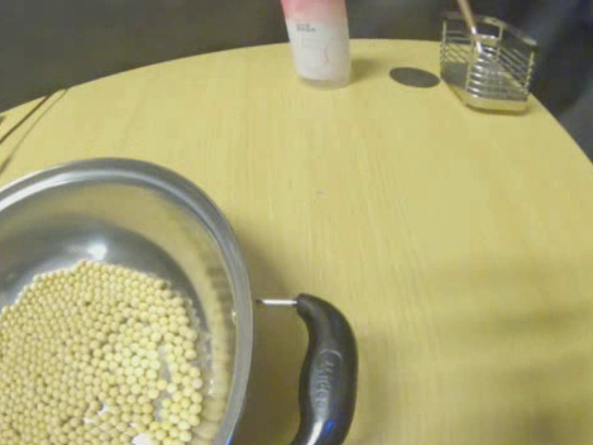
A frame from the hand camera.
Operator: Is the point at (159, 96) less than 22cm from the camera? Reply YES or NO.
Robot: NO
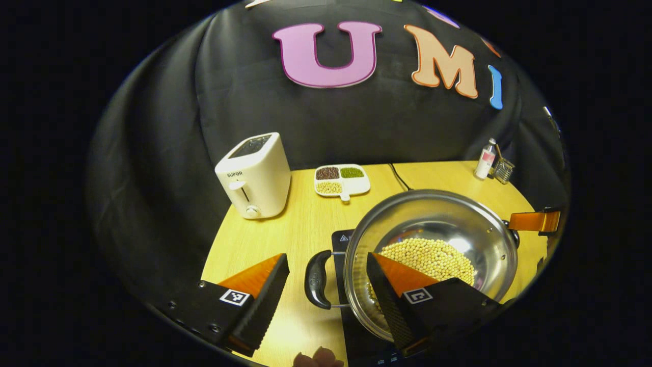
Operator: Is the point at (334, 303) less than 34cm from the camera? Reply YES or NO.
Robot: YES
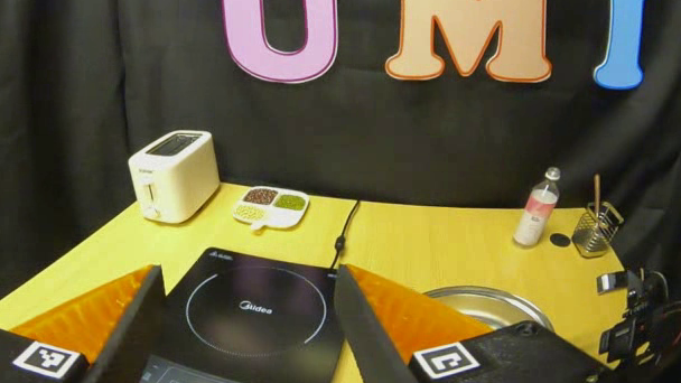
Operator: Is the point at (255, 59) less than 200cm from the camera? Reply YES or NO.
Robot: YES
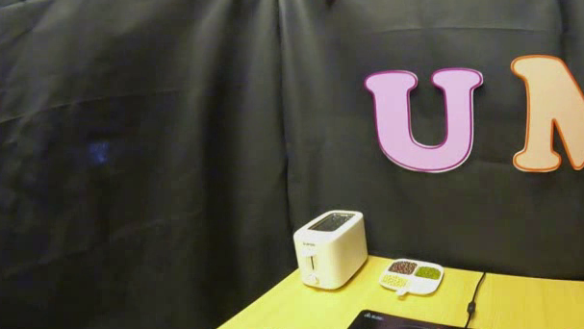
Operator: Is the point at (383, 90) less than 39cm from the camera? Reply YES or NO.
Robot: NO
